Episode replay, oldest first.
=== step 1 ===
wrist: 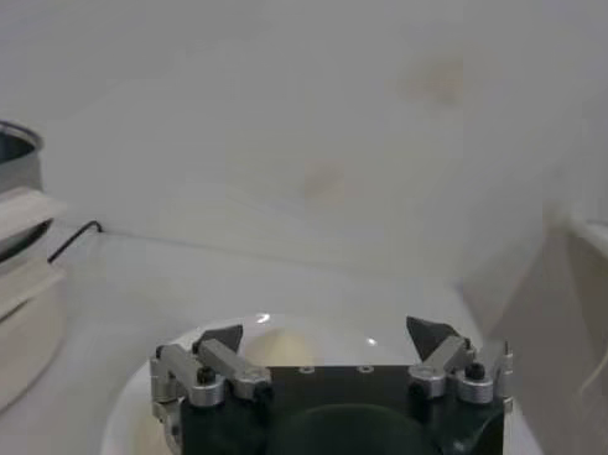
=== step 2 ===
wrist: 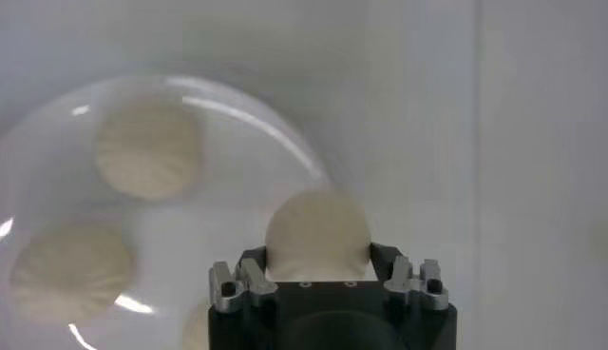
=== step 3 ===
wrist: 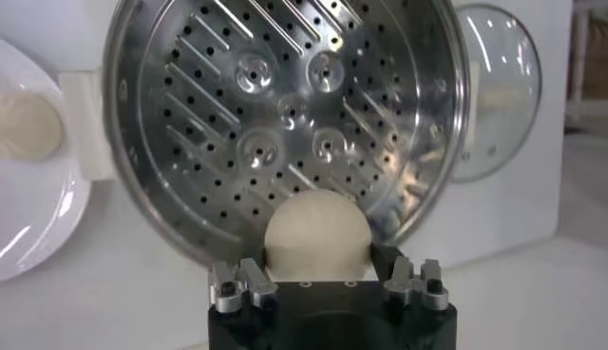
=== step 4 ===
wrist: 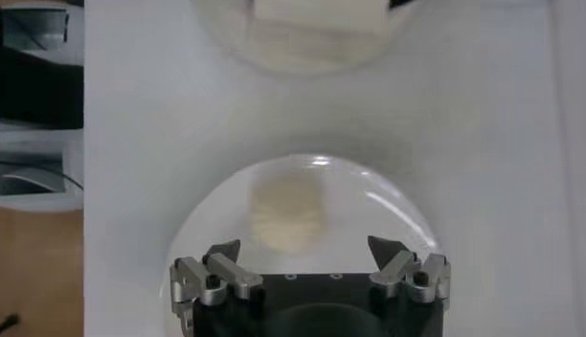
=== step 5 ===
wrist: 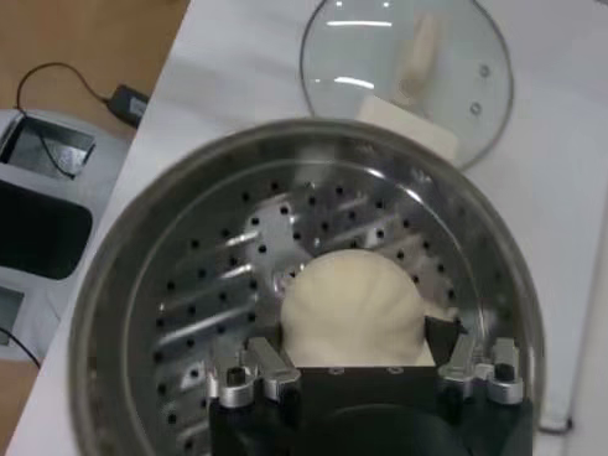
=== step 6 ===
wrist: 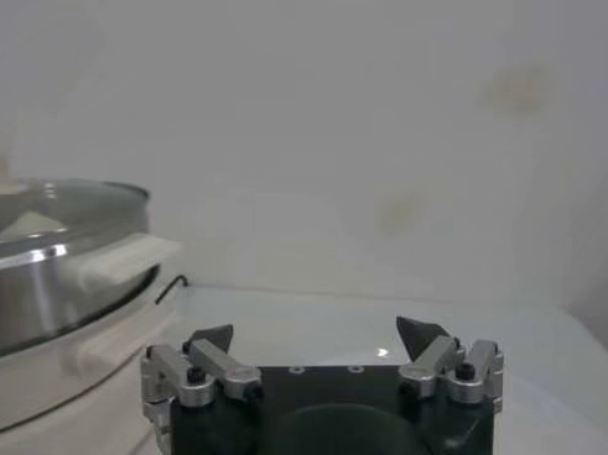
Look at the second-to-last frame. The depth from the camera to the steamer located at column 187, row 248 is 328 millimeters.
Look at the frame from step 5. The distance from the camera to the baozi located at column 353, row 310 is 220 millimeters.
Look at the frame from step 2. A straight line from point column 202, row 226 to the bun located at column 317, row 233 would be 121 millimeters long.
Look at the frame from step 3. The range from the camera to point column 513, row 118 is 555 millimeters.
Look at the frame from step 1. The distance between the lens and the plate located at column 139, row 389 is 394 millimeters.
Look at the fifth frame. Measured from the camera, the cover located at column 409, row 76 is 465 millimeters away.
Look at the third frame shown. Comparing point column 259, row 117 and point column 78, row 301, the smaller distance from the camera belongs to point column 259, row 117.
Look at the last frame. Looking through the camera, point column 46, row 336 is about 272 millimeters away.
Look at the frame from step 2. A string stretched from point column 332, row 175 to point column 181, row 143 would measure 149 millimeters.
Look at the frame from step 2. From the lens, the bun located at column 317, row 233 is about 226 millimeters away.
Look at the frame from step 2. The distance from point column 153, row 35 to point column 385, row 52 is 235 millimeters.
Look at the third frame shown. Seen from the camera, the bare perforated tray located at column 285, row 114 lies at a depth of 315 millimeters.
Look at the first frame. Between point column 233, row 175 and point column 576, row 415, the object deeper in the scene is point column 576, row 415.
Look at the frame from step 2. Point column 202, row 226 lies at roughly 289 millimeters from the camera.
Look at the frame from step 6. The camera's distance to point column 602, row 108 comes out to 536 millimeters.
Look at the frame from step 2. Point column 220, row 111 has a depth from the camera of 282 millimeters.
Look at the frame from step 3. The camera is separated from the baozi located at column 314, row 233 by 225 millimeters.
